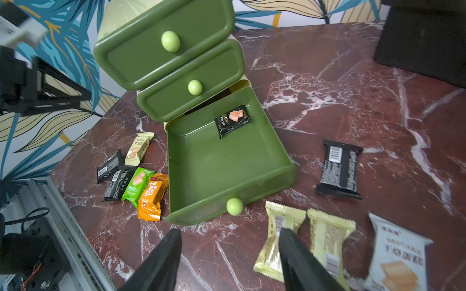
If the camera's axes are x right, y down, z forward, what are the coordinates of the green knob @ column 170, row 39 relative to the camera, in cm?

(-7.7, -12.8, 21.7)

